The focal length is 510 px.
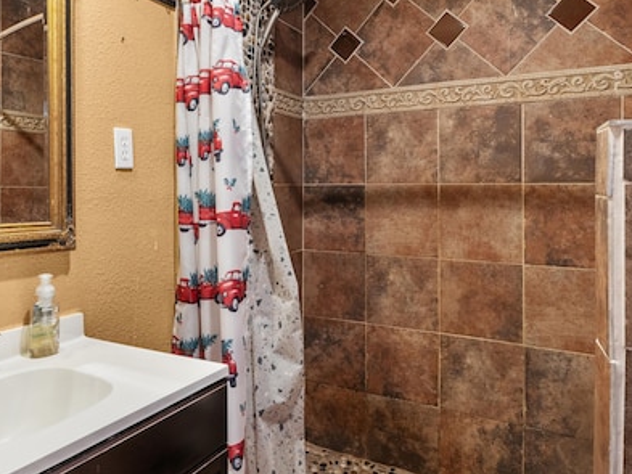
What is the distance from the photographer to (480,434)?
2.25 meters

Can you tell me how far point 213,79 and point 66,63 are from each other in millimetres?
439

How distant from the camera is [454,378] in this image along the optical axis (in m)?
2.27

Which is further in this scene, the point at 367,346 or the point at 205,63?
the point at 367,346

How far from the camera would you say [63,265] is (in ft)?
4.09

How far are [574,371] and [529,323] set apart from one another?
0.22 metres

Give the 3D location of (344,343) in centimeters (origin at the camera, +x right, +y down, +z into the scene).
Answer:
(12, 49, 243)

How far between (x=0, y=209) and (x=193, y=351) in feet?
2.45

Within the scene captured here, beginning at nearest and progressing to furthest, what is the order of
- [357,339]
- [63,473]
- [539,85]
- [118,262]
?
[63,473], [118,262], [539,85], [357,339]

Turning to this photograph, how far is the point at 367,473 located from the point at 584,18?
2.03 m

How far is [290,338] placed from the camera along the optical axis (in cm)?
172

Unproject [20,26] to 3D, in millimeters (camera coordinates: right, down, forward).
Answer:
(-711, -508, 1097)

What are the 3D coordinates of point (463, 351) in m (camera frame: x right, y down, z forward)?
(0.59, 0.46, 2.24)

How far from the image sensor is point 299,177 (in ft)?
7.97

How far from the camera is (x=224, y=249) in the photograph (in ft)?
4.95

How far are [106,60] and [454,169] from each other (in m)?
1.46

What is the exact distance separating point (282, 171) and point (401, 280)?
0.71m

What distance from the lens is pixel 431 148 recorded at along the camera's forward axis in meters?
2.22

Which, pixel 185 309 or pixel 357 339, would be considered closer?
pixel 185 309

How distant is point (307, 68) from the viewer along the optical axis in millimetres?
2419

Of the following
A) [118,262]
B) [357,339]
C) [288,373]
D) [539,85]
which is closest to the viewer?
[118,262]

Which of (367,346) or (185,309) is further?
(367,346)

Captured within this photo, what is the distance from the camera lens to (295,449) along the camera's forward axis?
177 cm
